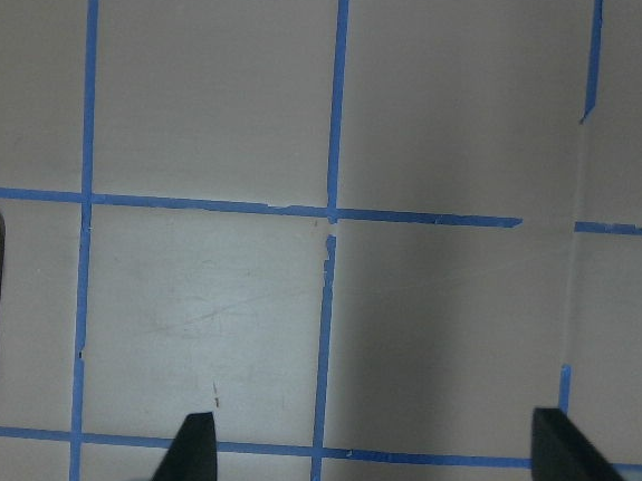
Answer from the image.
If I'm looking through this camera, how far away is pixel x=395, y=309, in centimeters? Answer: 50.8 centimeters
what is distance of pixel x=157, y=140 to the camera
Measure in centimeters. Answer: 50.3 centimeters
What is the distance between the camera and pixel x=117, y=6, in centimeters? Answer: 49.7 centimeters
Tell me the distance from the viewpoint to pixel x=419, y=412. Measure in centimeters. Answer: 51.3 centimeters
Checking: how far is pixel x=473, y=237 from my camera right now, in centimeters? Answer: 50.3 centimeters
